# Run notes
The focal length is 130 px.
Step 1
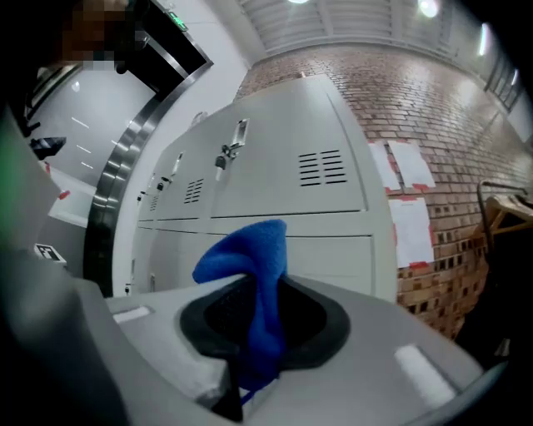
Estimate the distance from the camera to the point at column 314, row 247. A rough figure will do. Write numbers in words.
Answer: fifteen centimetres
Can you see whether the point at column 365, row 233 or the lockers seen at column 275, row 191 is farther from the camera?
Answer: the lockers seen at column 275, row 191
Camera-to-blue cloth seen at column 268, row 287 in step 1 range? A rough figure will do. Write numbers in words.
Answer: ten centimetres
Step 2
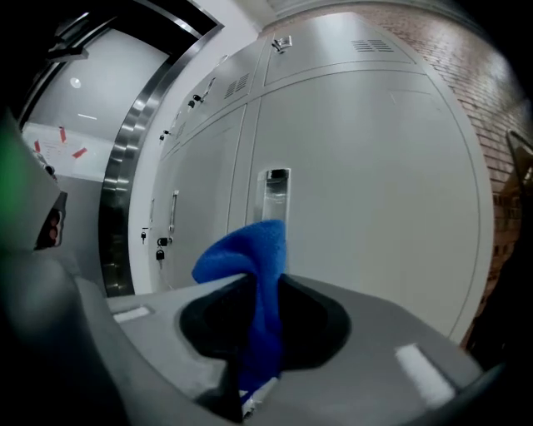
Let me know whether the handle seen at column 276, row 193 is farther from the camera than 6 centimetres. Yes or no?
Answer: yes
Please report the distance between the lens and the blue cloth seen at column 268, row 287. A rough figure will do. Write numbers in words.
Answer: ten centimetres
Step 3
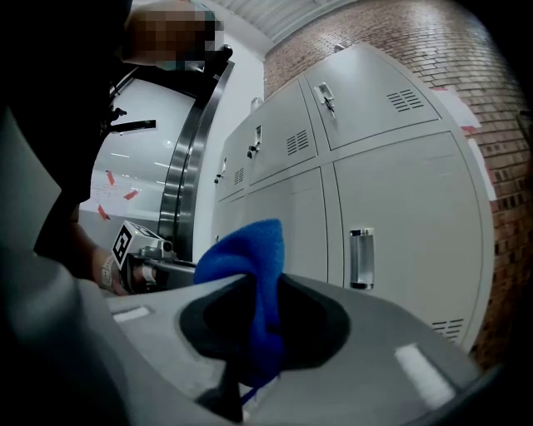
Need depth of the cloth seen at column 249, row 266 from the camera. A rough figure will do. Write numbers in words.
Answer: ten centimetres
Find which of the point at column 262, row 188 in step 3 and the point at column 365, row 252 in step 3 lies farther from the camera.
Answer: the point at column 262, row 188 in step 3
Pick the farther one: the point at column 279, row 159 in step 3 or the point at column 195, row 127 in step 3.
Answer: the point at column 195, row 127 in step 3
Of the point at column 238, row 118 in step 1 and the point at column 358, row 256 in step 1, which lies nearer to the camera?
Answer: the point at column 358, row 256 in step 1
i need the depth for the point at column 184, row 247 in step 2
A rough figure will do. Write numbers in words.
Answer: twenty-four centimetres
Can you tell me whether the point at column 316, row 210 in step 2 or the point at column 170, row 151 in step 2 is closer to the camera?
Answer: the point at column 316, row 210 in step 2
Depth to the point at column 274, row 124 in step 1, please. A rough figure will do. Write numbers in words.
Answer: twenty-five centimetres
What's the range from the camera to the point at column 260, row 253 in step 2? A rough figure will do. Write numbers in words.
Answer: ten centimetres
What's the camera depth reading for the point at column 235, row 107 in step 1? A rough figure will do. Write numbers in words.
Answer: thirty-six centimetres
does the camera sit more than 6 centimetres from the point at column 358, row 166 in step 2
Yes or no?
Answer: yes
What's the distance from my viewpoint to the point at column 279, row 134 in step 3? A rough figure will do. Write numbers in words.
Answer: thirty-eight centimetres
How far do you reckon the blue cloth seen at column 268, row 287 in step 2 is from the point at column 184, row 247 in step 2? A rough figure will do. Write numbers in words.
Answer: twenty-three centimetres
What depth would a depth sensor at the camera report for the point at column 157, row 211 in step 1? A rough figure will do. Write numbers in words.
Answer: thirty-seven centimetres
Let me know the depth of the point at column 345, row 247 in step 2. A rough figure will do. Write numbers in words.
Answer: ten centimetres
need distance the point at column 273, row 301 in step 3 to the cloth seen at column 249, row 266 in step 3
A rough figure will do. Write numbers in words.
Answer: four centimetres
